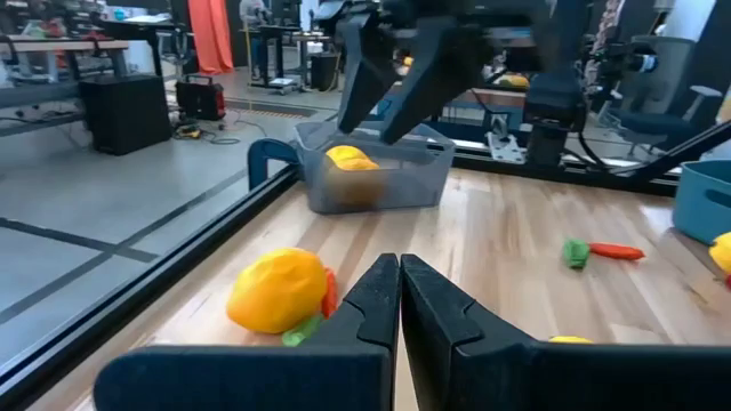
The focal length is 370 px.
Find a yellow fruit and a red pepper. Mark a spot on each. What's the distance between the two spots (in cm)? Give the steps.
Yellow fruit: pixel (280, 287), depth ~ 26.0 cm
Red pepper: pixel (618, 251), depth ~ 39.7 cm
Difference across the image ~ 33.3 cm
Depth difference = 39.7 - 26.0 = 13.7 cm
Straight-line distance = sqrt(difference across the image**2 + depth difference**2) = sqrt(33.3**2 + 13.7**2) = 36.0 cm
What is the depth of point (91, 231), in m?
2.005
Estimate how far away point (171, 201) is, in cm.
239.2
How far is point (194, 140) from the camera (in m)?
3.551
